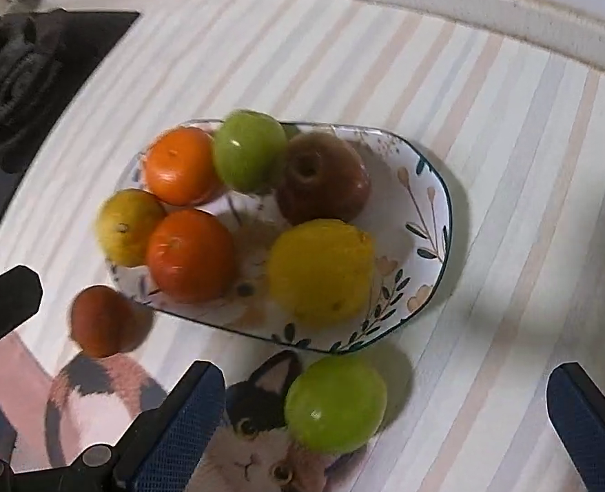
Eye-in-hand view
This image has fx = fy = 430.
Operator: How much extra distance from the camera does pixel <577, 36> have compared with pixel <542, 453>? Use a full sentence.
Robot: In this image, pixel <577, 36> is behind pixel <542, 453> by roughly 5.9 centimetres.
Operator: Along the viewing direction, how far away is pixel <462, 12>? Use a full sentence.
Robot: The distance between the lens and pixel <462, 12> is 32.6 centimetres.
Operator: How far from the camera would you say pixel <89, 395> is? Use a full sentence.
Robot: The picture puts pixel <89, 395> at a depth of 32.3 centimetres.
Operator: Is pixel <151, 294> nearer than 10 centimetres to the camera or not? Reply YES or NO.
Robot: NO
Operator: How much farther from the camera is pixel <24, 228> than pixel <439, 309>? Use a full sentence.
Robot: The depth of pixel <24, 228> minus the depth of pixel <439, 309> comes out to 15.9 centimetres.
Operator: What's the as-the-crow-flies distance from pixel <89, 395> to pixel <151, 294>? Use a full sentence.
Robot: Measured in 3D, the distance from pixel <89, 395> to pixel <151, 294> is 12.0 centimetres.
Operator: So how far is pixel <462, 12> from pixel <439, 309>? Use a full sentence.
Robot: A string stretched from pixel <462, 12> to pixel <439, 309> would measure 26.8 centimetres.
